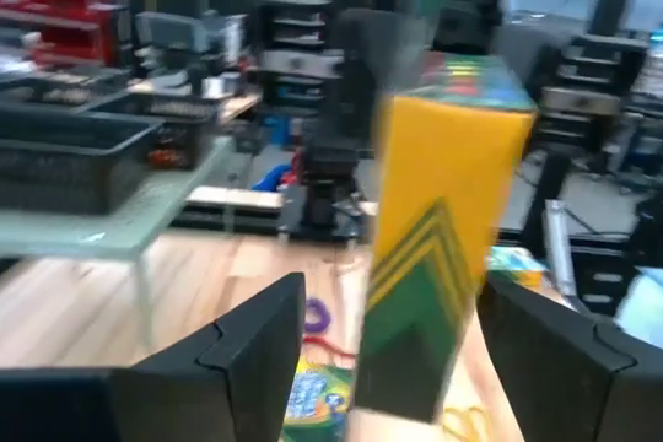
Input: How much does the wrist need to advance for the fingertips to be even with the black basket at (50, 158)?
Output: 161 mm.
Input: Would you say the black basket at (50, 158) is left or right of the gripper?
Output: Left.
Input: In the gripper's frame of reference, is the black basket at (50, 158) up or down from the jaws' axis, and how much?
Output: Up by 8 mm.
